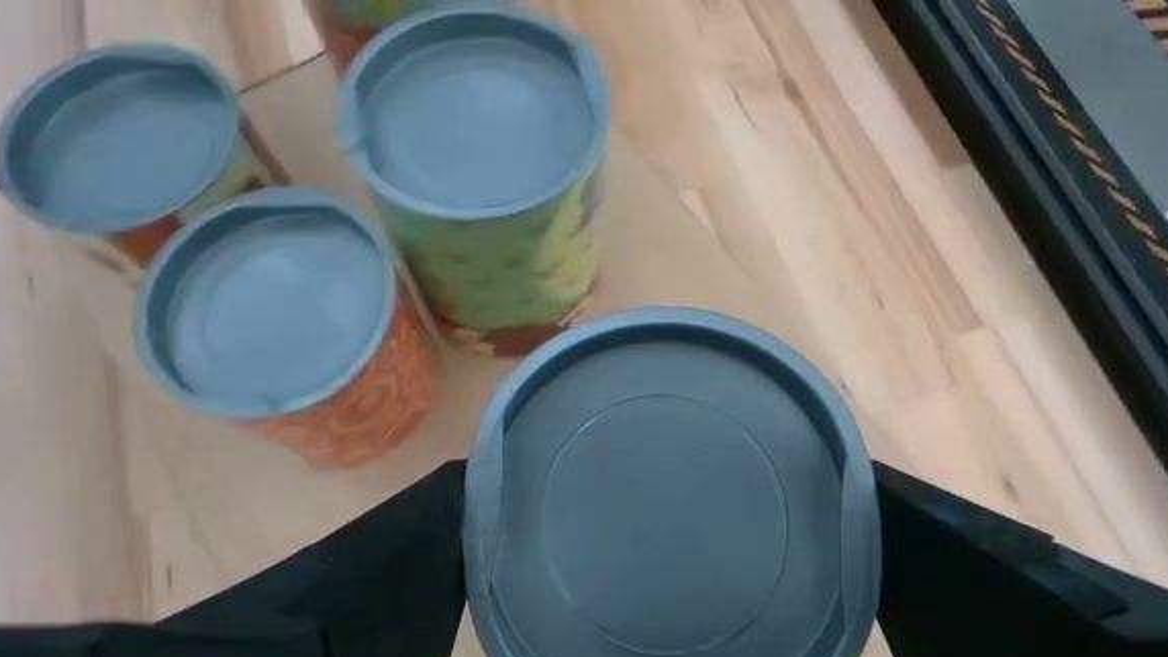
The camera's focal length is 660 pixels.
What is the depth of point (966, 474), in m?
0.27
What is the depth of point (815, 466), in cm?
10.9
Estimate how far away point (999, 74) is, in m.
0.32
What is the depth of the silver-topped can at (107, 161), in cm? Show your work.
Real size ≈ 6.4 cm
Edges: (25, 211), (230, 88)
Size in the image = √((230 - 25)² + (211 - 88)²) = 239 px
Distance from the camera = focal length · real size / size in the image = 660 · 6.4 / 239 = 17.7 cm
